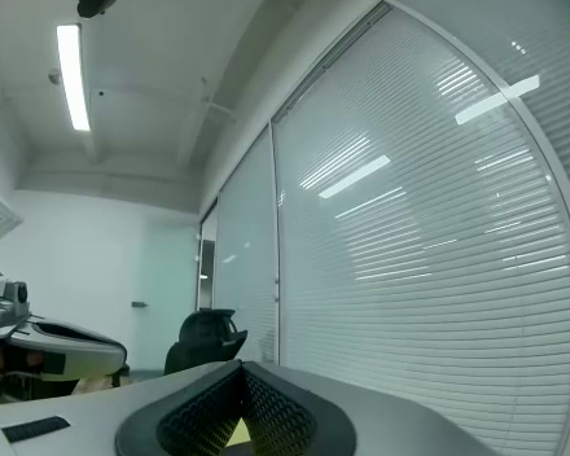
I'd like to know which is nearer the camera: the spot at (222, 222) or the spot at (145, 150). Answer: spot at (222, 222)
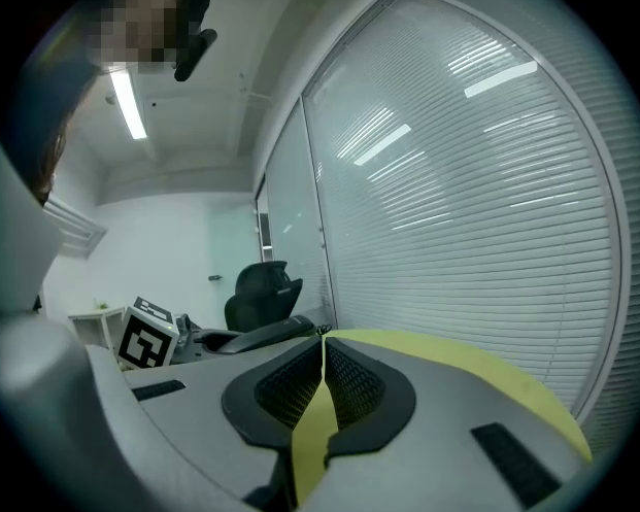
I'd like to know which is nearer the camera: the spot at (320, 247) or the spot at (452, 212). Answer: spot at (452, 212)
